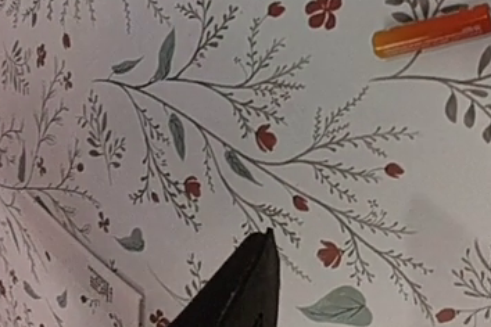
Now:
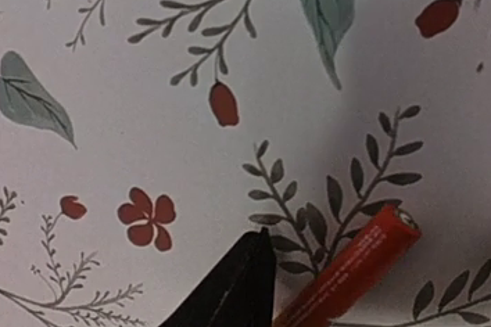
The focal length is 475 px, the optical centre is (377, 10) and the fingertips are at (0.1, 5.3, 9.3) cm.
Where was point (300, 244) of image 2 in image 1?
[412, 17]
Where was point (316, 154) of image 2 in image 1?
out of view
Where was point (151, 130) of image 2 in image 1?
out of view
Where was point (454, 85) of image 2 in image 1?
out of view
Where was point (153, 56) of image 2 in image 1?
out of view
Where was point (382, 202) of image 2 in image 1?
out of view
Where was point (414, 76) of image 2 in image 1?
out of view
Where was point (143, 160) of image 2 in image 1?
out of view
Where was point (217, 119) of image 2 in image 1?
out of view
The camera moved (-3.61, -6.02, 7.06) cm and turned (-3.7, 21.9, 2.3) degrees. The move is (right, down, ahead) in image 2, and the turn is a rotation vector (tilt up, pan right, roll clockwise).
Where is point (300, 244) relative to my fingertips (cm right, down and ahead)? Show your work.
Match in image 1: (412, 17)
Lens distortion: too large to triangulate
Depth by eye ≈ 9.6 cm
Right of the camera ≈ -1.7 cm
Down from the camera ≈ 5.2 cm
Offset = (right, down, depth) − fingertips = (-1.7, 5.2, 9.6) − (0.1, 5.3, 9.3) = (-1.8, -0.1, 0.3) cm
Would the fingertips close on that exact spot? yes
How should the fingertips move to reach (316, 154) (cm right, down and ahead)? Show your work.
Match in image 1: out of view, so can't triangulate
Depth by eye ≈ 9.8 cm
Right of the camera = (x − centre x) × depth / focal length = (316 − 377) × 9.8 / 475 = -1.3 cm
Down from the camera = (y − centre y) × depth / focal length = (154 − 10) × 9.8 / 475 = 3.0 cm
Offset = (right, down, depth) − fingertips = (-1.3, 3.0, 9.8) − (0.1, 5.3, 9.3) = (-1.4, -2.3, 0.5) cm
Would the fingertips close on that exact spot? no
